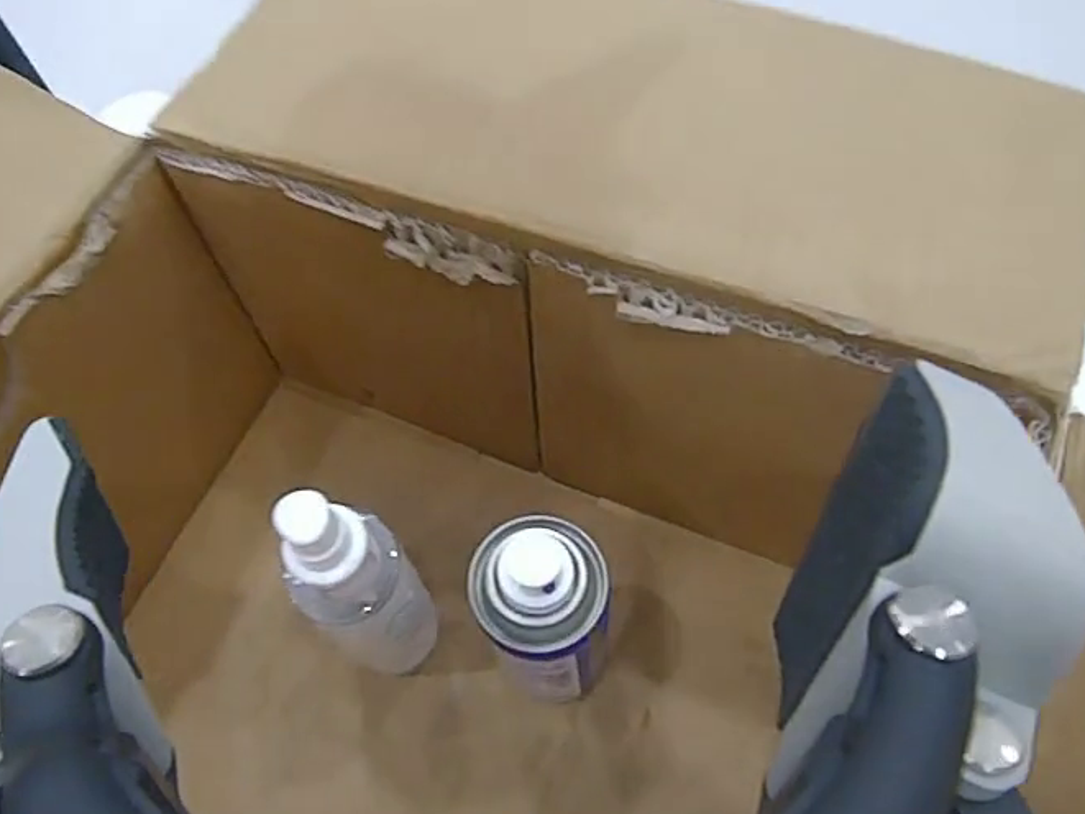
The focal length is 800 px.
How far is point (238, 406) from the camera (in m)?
0.38
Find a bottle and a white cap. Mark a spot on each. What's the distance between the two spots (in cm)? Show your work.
Bottle: pixel (350, 575), depth ≈ 24.2 cm
White cap: pixel (539, 570), depth ≈ 24.8 cm
Offset in the image plane ≈ 5.7 cm
Depth offset = 24.8 − 24.2 = 0.6 cm
Distance = √(offset in the image plane² + depth offset²) = √(5.7² + 0.6²) = 5.7 cm
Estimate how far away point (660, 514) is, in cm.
34.2
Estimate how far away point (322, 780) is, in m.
0.31
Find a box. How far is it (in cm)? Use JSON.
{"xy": [473, 238], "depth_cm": 25.3}
